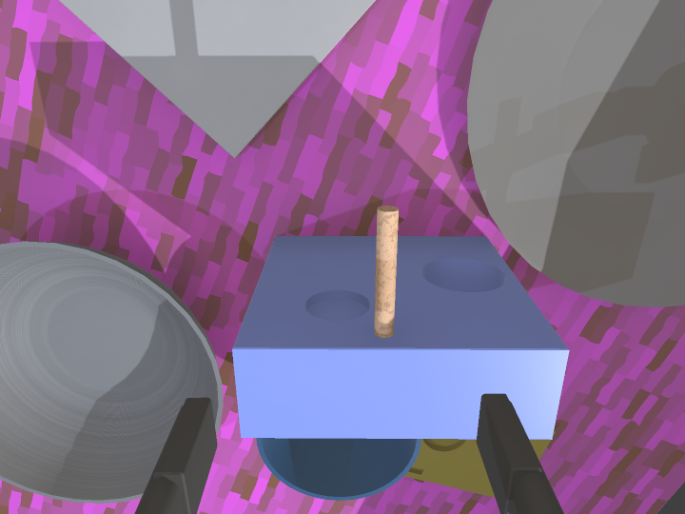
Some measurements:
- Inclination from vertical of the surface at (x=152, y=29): 90 deg
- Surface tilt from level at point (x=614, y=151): 0 deg
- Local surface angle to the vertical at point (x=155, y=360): 89 deg
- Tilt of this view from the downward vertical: 22 deg
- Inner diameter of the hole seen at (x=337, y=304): 3 cm
